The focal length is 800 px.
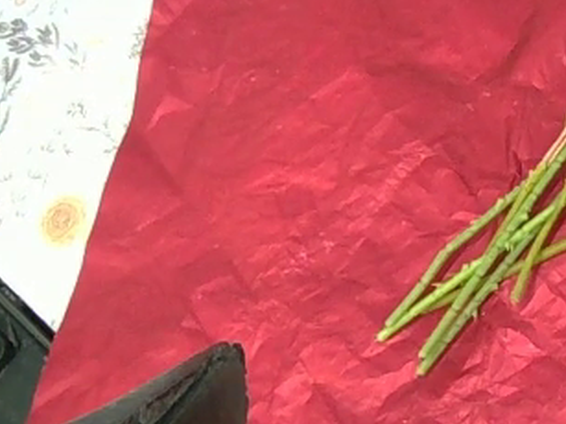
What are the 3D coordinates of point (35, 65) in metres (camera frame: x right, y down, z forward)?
(-0.176, -0.107, 0.643)

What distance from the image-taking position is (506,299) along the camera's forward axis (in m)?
0.416

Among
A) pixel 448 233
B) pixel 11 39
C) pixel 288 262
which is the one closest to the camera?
pixel 448 233

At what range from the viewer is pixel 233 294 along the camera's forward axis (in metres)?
0.491

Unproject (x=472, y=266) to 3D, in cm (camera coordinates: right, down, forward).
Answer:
(10.1, 2.9, 41.6)

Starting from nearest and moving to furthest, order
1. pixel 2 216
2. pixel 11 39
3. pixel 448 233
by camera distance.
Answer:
pixel 448 233 → pixel 2 216 → pixel 11 39

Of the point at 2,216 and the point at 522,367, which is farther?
the point at 2,216

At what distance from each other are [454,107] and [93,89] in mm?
269

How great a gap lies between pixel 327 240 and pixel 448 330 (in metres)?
0.101

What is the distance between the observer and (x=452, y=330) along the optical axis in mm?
413

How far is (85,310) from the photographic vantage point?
527 mm

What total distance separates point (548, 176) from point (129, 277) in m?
0.267

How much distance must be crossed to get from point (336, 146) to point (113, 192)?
15.4 centimetres

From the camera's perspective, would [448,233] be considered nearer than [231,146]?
Yes

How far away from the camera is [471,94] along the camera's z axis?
476 millimetres

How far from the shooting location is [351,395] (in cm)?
43.5

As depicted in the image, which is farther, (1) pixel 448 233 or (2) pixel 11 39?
(2) pixel 11 39

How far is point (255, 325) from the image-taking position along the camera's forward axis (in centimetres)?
47.7

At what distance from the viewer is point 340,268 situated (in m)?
0.469

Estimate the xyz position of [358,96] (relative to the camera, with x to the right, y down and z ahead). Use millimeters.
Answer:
(48, -71, 501)

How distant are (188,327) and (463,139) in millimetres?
198

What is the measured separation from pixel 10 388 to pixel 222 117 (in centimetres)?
21.4

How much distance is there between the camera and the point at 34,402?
1.678ft
